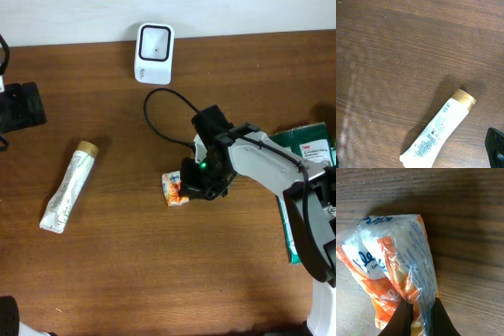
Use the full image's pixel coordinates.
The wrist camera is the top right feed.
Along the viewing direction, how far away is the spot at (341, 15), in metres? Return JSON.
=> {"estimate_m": 0.370}
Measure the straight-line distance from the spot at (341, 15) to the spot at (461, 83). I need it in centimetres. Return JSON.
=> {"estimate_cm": 34.2}
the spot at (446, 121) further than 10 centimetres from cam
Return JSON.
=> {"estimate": true}
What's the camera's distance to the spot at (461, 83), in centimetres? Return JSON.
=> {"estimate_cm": 35.9}
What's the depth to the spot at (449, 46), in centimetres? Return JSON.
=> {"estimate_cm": 36.5}
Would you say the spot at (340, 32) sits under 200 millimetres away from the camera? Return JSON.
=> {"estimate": false}
